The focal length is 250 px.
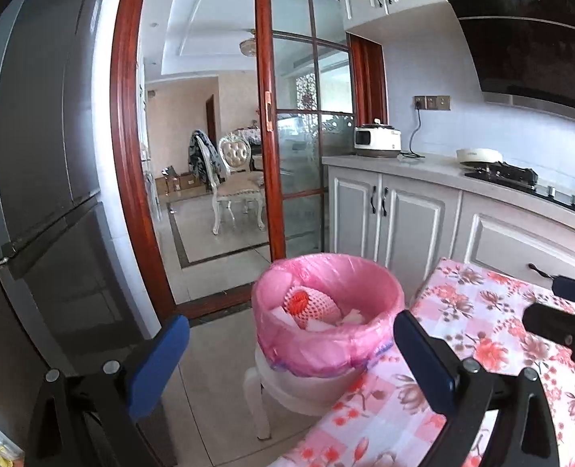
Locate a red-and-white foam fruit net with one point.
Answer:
(311,308)

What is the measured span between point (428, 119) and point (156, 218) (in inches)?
114.38

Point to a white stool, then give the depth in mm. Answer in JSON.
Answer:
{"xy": [257, 398], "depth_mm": 536}

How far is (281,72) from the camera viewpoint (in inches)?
47.01

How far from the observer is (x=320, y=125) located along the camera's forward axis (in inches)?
56.13

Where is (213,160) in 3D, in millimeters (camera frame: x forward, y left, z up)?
(2448, 775, 767)

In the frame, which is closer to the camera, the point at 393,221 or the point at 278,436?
the point at 278,436

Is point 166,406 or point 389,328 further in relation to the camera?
point 166,406

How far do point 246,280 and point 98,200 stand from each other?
3.709 feet

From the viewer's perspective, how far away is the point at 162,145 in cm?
470.8

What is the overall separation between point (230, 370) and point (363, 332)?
0.91 m

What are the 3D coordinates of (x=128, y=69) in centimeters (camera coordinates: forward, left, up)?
(75.8, 72.0, 75.3)

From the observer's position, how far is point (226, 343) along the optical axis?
1.14 metres

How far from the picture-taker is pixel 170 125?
183.73 inches

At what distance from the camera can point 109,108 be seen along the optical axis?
2.401ft

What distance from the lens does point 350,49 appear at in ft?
4.28

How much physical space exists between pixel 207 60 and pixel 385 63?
3698 millimetres

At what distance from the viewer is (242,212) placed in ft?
10.85

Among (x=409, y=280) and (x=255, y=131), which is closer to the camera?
(x=409, y=280)

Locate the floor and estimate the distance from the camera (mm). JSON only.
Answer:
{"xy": [220, 362], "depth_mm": 1012}
